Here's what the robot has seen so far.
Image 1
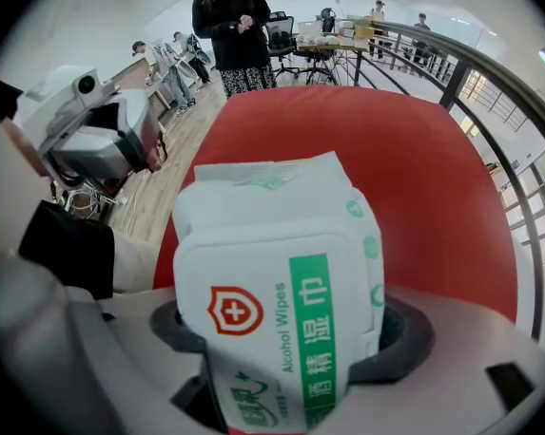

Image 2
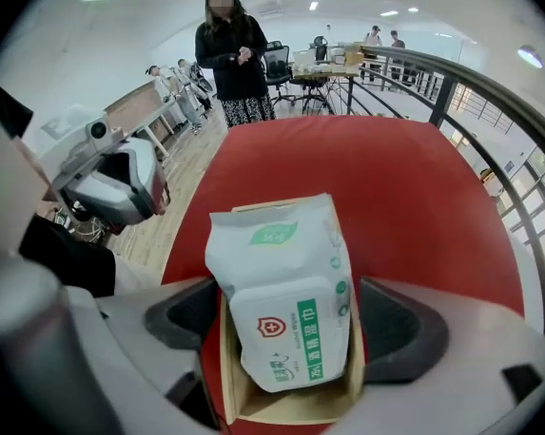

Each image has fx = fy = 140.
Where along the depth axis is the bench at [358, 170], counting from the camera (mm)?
270

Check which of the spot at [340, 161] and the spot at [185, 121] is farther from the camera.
spot at [185, 121]

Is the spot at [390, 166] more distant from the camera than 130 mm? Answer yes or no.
yes

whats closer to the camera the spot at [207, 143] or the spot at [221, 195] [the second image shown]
spot at [221, 195]

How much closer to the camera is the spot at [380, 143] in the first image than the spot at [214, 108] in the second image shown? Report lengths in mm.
3058

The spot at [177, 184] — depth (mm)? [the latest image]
1735

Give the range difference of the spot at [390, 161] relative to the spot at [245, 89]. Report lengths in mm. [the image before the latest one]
-662

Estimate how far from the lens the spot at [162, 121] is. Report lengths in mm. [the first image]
2312

